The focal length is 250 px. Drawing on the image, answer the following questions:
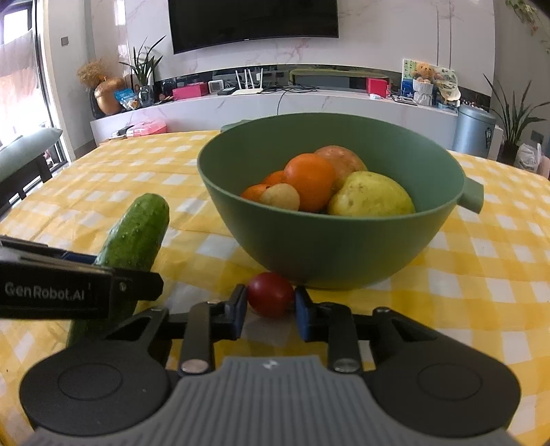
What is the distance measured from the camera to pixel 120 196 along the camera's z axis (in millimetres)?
306

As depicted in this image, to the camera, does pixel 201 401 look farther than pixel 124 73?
No

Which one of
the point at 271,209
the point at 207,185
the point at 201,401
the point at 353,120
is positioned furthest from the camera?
the point at 353,120

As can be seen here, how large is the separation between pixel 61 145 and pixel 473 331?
3.01 metres

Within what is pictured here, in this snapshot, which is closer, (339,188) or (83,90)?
(339,188)

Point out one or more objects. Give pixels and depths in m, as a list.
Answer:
- reddish-brown fruit [344,159]: 0.209 m
- small red tomato [270,293]: 0.136 m
- yellow-green pear-like fruit [371,195]: 0.156 m
- small pale round fruit [279,196]: 0.163 m
- green bowl [344,253]: 0.121 m

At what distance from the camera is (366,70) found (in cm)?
142.6

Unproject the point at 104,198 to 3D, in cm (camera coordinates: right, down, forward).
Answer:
(-23.6, -4.5, 30.8)

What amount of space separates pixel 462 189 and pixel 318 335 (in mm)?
115

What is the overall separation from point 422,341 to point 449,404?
3.3cm

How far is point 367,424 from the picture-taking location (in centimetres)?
3.6

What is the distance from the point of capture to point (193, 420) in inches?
1.49

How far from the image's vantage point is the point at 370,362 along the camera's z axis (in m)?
0.12

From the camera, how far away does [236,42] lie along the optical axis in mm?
1473

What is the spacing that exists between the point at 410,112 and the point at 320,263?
5.228ft

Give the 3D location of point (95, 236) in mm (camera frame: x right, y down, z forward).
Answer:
(-195, 6, 240)

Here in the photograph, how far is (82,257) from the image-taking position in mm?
139

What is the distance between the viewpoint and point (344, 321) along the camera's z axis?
8.2cm
